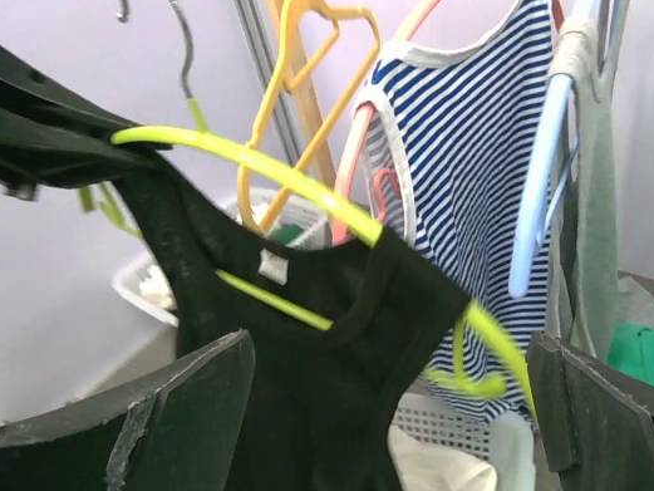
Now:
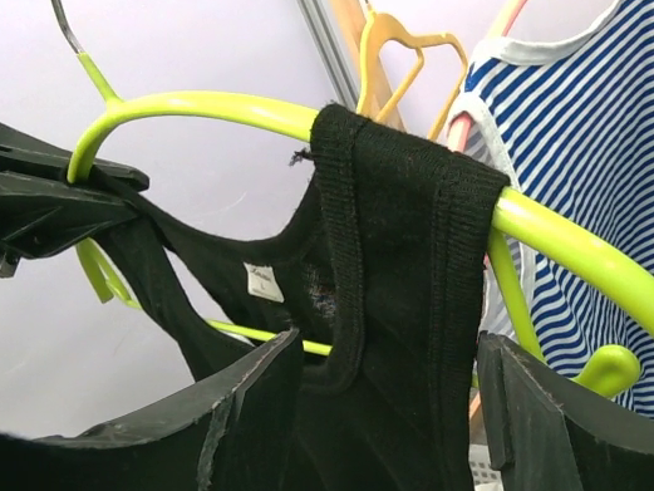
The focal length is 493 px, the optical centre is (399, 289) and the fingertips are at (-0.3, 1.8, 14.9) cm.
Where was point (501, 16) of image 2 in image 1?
[409, 19]
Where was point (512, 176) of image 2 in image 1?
[403, 158]
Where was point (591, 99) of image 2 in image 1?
[476, 100]
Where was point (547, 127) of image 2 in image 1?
[437, 120]
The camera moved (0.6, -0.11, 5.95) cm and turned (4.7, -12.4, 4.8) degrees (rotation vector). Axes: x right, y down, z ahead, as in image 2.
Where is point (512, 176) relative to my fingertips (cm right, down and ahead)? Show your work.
Same point in image 1: (403, 158)
Lens distortion: small
Corrected for the turn = (403, 158) rotated by (-4.7, 12.4, -4.8) degrees = (501, 194)
Parallax in y = 194 - 176 = 18 px
Pixels from centre = 194 - 289 = -95 px
Depth = (focal length × move down - pixels from centre × move ahead) / parallax = (493 × (-0.11) - (-95) × 5.95) / 18 = (-54.23 - (-565.25)) / 18 = 511.02 / 18 = 28.4 cm
Right of the camera = (x - centre x) × depth / focal length = (512 - 399) × 28.4 / 493 = 6.5 cm
Down from the camera = (y - centre y) × depth / focal length = (176 - 289) × 28.4 / 493 = -6.5 cm
Offset = (right, down, depth) - fingertips = (6.5, -6.5, 28.4) - (-0.3, 1.8, 14.9) = (6.8, -8.3, 13.5) cm
Would the fingertips close on that exact spot? no
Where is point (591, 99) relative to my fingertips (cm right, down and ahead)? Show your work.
Same point in image 1: (476, 100)
Lens distortion: small
Corrected for the turn = (476, 100) rotated by (-4.7, 12.4, -4.8) degrees = (572, 126)
Parallax in y = 126 - 99 = 27 px
Pixels from centre = 126 - 289 = -163 px
Depth = (focal length × move down - pixels from centre × move ahead) / parallax = (493 × (-0.11) - (-163) × 5.95) / 27 = (-54.23 - (-969.85)) / 27 = 915.62 / 27 = 33.9 cm
Right of the camera ≈ 13.3 cm
Down from the camera ≈ -13.2 cm
Offset = (right, down, depth) - fingertips = (13.3, -13.2, 33.9) - (-0.3, 1.8, 14.9) = (13.6, -15.0, 19.0) cm
Would the fingertips close on that exact spot? no
